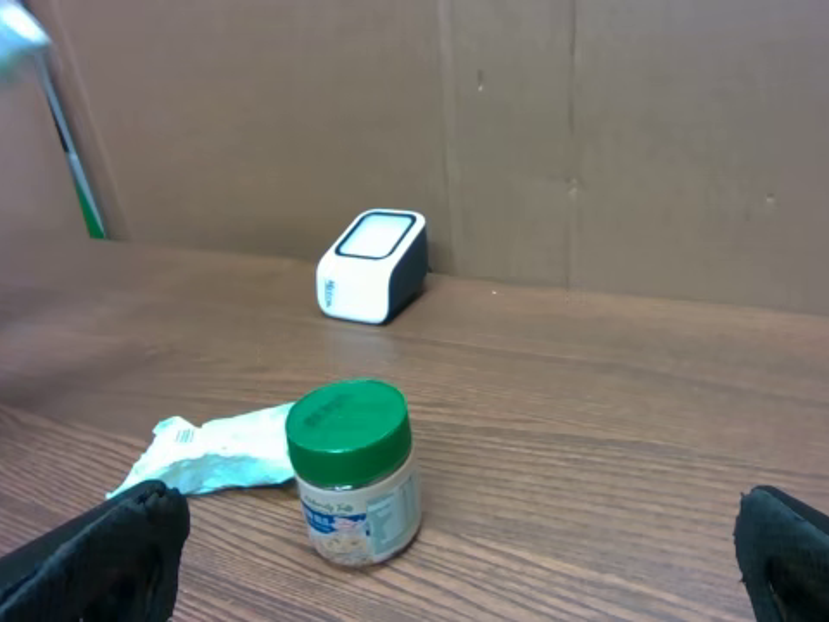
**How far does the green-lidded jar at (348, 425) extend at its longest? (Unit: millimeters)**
Around 100 millimeters, longest side.

